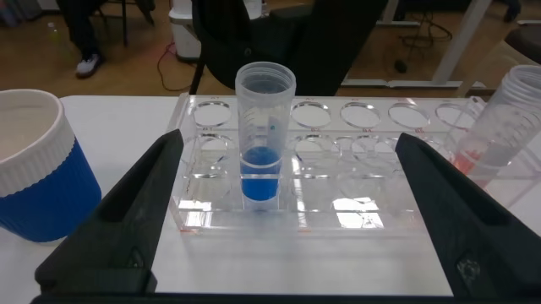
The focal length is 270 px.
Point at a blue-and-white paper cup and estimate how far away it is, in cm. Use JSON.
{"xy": [49, 188], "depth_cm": 16.5}
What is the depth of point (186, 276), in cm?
18.4
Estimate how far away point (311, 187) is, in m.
0.234
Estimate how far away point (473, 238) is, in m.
0.079
